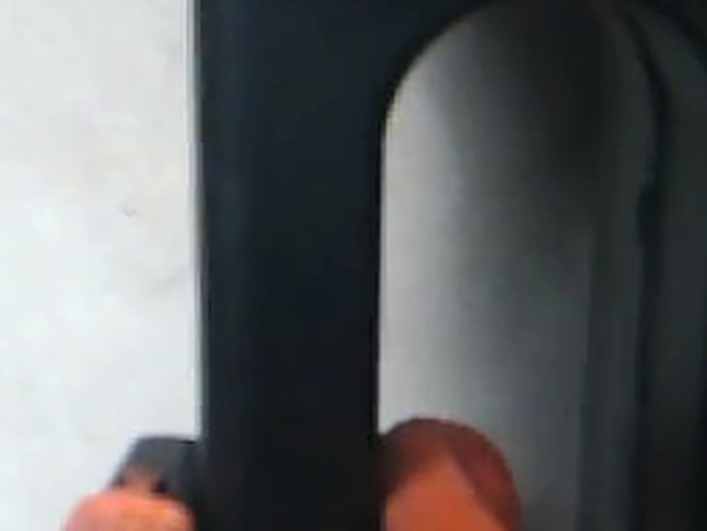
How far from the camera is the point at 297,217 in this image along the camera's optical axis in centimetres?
9.4

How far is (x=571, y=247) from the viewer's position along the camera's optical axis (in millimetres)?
156

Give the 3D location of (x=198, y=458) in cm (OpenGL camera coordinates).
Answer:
(-1.3, -1.6, -11.0)

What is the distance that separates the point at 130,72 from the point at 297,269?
0.206 feet

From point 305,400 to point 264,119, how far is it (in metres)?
0.021

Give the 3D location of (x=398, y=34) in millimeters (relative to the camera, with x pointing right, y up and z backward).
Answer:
(3, 16, -91)

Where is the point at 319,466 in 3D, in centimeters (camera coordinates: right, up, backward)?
(-0.3, -1.5, -10.0)

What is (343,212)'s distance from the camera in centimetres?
9.4

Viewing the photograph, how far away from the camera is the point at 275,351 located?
9.7 cm

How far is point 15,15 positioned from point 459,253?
0.187ft

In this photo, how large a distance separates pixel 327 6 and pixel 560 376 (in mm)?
82

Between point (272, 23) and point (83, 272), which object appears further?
point (83, 272)

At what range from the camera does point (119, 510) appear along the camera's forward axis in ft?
0.331

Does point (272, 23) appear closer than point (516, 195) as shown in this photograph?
Yes

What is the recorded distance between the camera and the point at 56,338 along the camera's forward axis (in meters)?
0.159

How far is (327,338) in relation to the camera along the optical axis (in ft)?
0.318

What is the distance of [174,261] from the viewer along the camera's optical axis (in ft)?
0.514

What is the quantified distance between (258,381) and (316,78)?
0.022m

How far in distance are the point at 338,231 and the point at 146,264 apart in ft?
0.217

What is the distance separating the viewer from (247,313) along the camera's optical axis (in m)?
0.096
